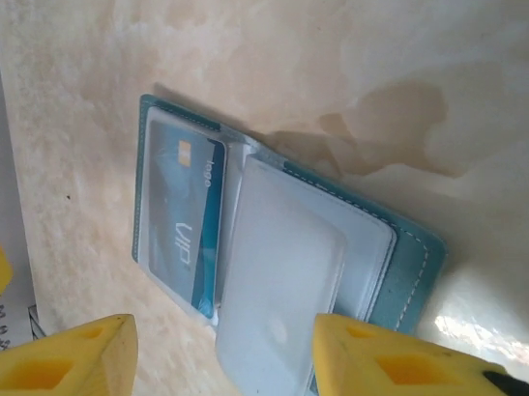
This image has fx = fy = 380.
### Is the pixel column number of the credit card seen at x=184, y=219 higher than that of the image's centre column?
No

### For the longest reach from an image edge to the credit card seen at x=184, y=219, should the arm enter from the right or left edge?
Right

